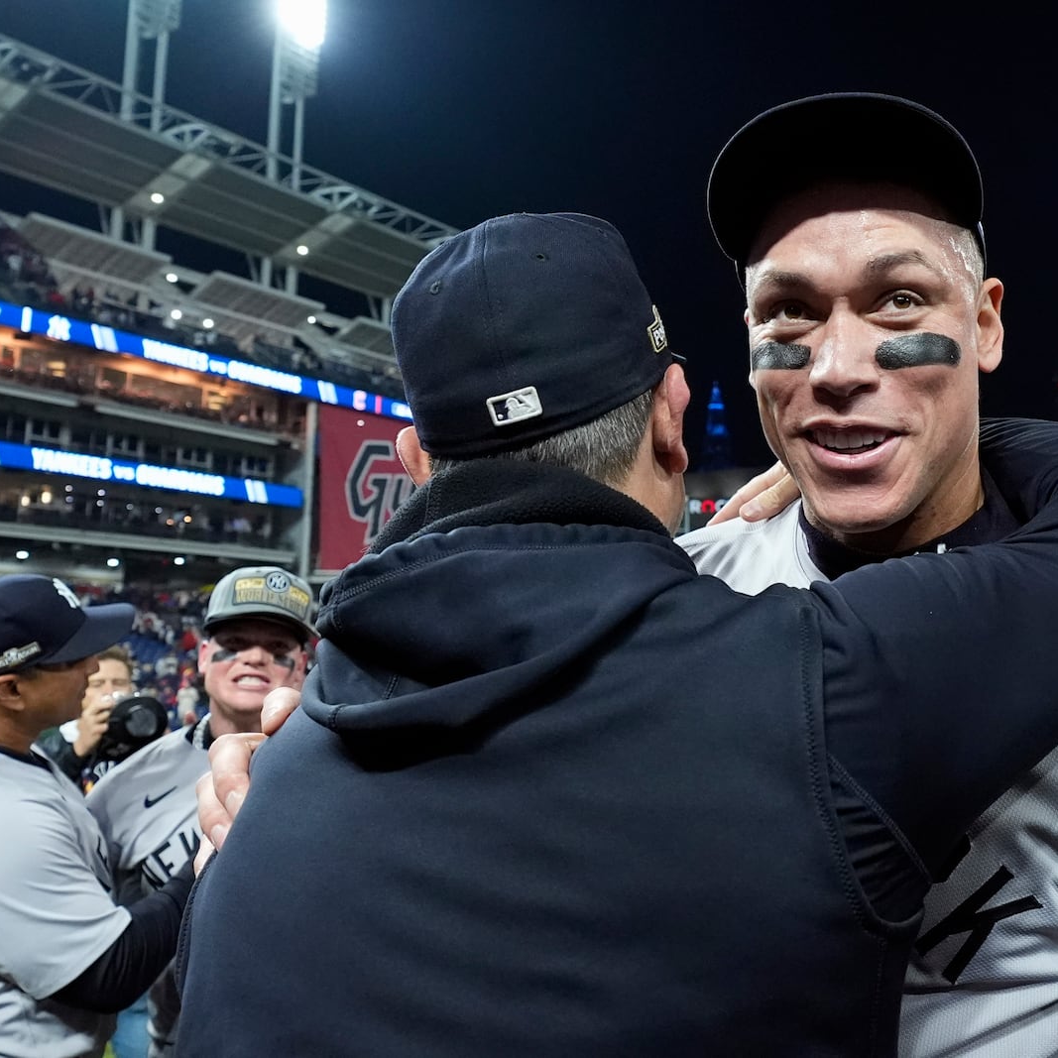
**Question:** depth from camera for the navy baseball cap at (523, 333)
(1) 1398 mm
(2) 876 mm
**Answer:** (2) 876 mm

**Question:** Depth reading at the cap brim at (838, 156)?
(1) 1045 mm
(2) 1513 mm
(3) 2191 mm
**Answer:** (1) 1045 mm

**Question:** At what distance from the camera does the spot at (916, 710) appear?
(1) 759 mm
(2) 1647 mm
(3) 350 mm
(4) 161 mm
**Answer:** (1) 759 mm

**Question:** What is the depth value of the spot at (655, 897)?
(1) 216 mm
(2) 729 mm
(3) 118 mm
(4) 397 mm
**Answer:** (2) 729 mm

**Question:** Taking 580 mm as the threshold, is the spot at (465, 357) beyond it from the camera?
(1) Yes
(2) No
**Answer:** (1) Yes

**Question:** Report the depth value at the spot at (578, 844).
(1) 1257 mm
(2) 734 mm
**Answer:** (2) 734 mm

